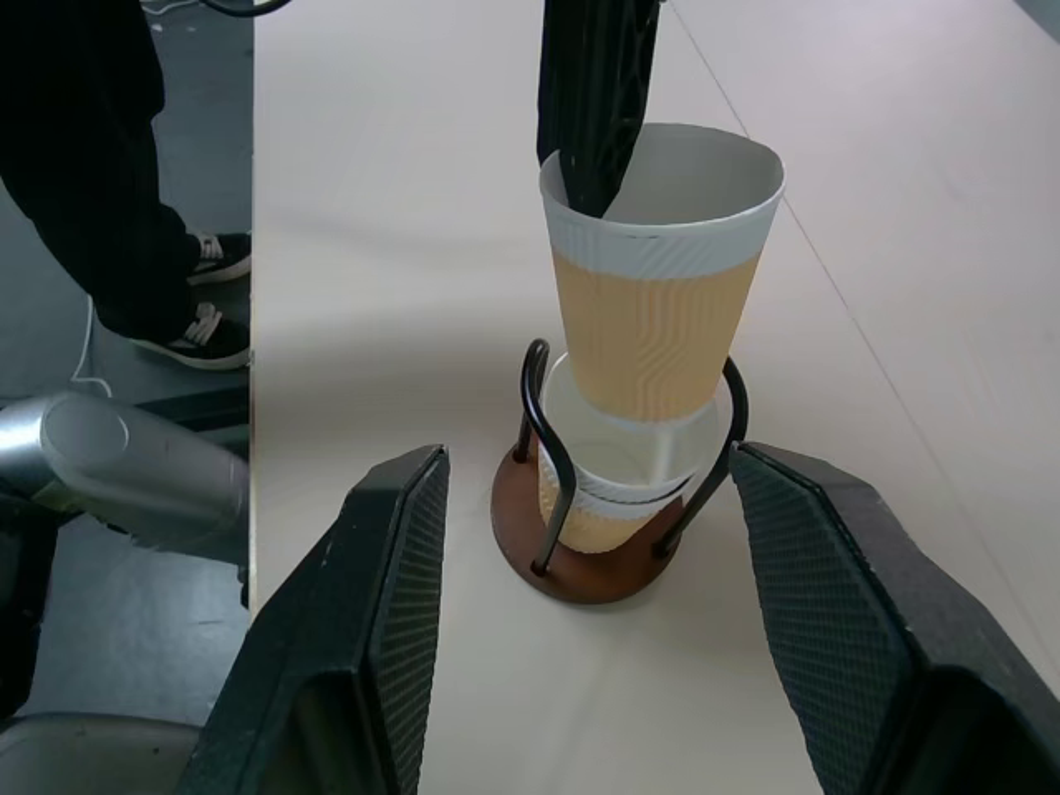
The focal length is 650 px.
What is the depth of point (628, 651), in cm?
32.0
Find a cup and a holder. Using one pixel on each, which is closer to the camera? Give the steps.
Cup: pixel (653, 274), depth ≈ 16.1 cm
Holder: pixel (602, 578), depth ≈ 32.7 cm
Depths: 16.1 < 32.7
Closer: cup
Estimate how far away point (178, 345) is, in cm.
115.6
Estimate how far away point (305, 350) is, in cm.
39.4
